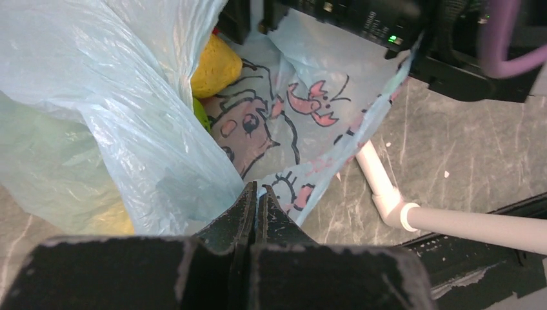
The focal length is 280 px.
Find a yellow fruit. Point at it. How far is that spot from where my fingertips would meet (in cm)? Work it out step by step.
Where the fingertips would meet: at (261, 189), depth: about 14.9 cm
Yellow fruit: at (217, 72), depth: about 27.1 cm
Ahead = object depth - fingertip depth = 27.1 - 14.9 = 12.2 cm
Right of the fingertips: about -4.8 cm
Down from the fingertips: about -9.9 cm
Total distance = sqrt(ahead^2 + right^2 + down^2) = sqrt(12.2^2 + (-4.8)^2 + (-9.9)^2) = 16.4 cm
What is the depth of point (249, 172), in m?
0.312
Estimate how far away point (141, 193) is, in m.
0.147
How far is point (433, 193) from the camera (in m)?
0.394
